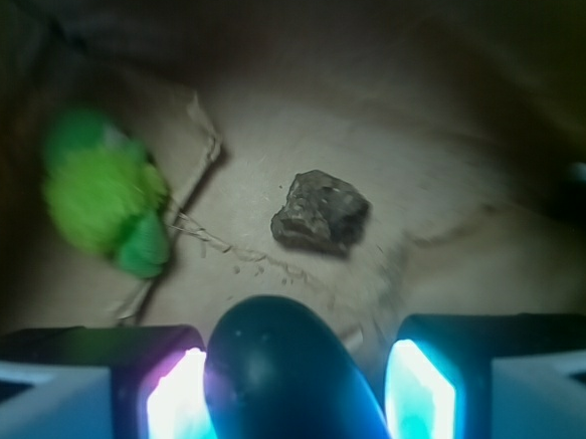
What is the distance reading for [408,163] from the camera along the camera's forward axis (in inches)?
5.65

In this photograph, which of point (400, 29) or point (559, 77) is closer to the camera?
point (559, 77)

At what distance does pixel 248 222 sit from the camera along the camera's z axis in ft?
0.487

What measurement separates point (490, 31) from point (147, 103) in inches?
5.45

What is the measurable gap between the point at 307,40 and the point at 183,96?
6.0cm

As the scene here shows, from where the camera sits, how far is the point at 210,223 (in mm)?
149

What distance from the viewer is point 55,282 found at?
14.8 cm

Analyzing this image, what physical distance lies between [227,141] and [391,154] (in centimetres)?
7.3

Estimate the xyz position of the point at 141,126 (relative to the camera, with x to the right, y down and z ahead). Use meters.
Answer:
(-0.071, -0.044, 0.152)

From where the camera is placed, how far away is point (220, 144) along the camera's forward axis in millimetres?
152

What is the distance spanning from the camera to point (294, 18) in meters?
0.130

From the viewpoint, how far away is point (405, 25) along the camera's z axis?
11.6 centimetres

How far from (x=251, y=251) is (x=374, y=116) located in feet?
0.260

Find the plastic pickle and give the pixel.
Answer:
(291, 387)

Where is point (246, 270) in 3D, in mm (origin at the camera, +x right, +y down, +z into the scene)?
(-21, 23, 147)

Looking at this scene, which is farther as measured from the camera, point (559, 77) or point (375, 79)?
point (375, 79)

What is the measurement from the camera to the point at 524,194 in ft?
0.436

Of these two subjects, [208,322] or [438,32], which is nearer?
[438,32]
